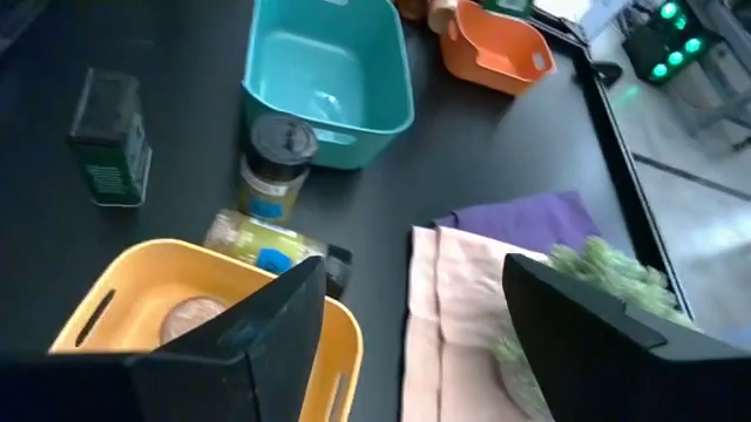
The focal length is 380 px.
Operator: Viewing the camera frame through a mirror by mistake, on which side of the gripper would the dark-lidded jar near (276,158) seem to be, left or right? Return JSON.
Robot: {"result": "right"}
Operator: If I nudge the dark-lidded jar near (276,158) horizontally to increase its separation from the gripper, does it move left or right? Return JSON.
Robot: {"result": "left"}
